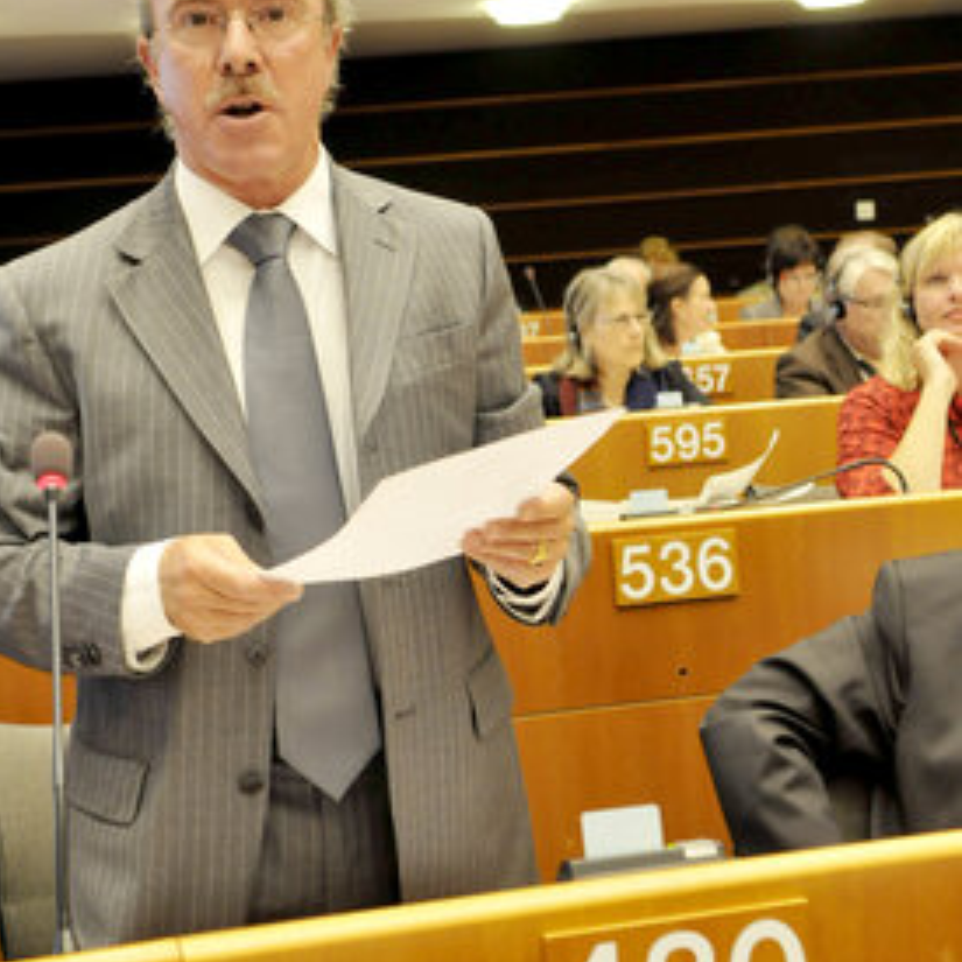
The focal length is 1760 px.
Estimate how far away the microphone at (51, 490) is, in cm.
131.2
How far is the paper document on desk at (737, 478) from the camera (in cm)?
324.0
